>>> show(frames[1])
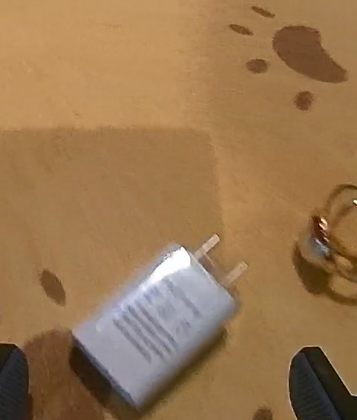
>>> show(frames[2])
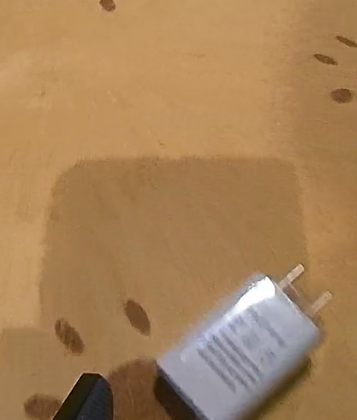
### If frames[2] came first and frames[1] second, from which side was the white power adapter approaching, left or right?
right

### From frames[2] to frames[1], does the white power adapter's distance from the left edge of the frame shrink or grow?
shrink

